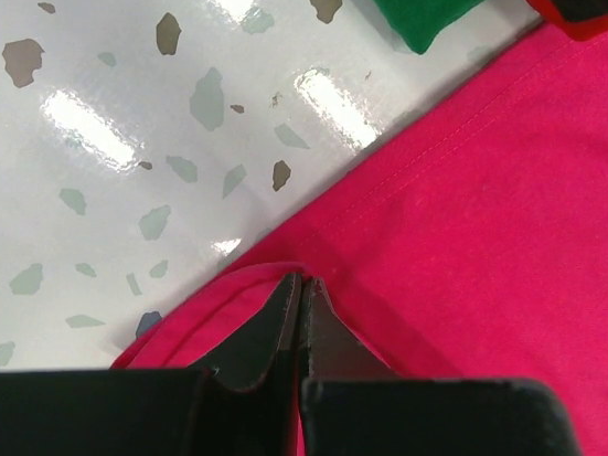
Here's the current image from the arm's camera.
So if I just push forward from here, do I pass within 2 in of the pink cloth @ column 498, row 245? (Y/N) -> N.
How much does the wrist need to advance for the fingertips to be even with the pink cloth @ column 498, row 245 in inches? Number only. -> 1.6
